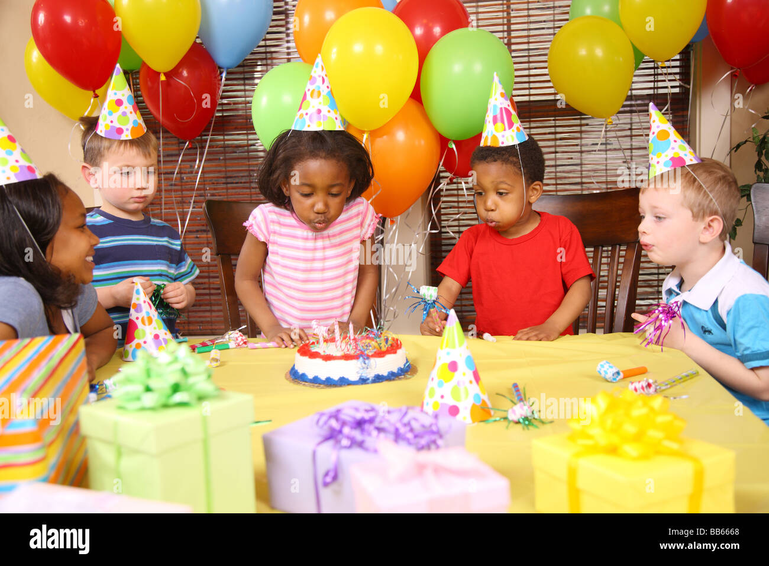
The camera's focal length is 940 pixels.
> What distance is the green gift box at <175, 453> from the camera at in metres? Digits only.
1.150
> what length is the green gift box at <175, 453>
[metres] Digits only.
0.211
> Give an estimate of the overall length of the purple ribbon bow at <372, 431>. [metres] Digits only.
0.169
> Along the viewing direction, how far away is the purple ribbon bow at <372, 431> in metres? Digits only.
1.236
